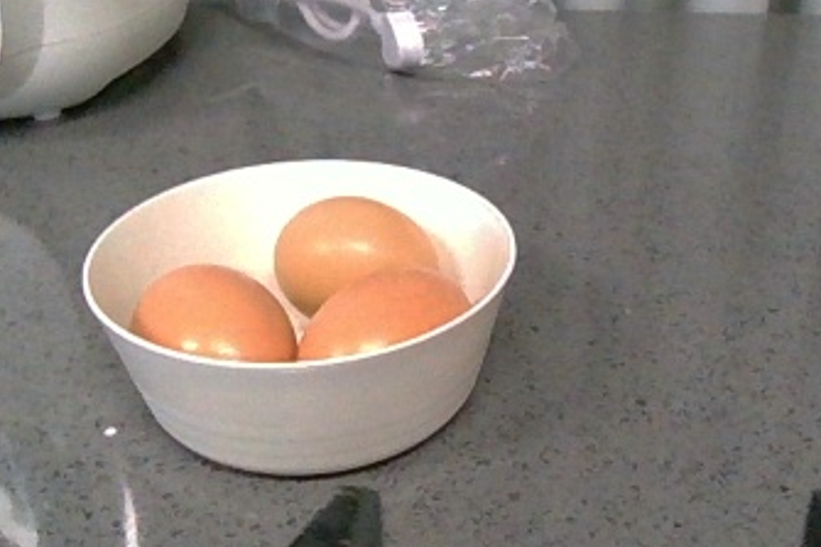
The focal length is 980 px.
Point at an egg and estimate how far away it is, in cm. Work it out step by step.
Position in the image: (209, 310)
Opposite edges: (141, 301), (289, 322)
Apparent size = √((289 - 141)² + (322 - 301)²) = 149 px
Physical size ≈ 4.0 cm
Depth = focal length × physical size / apparent size = 980 × 4.0 / 149 = 26.3 cm
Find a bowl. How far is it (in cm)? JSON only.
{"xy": [339, 413], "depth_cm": 23.8}
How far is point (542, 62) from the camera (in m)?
0.55
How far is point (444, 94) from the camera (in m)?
0.53
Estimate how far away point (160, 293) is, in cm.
26.3
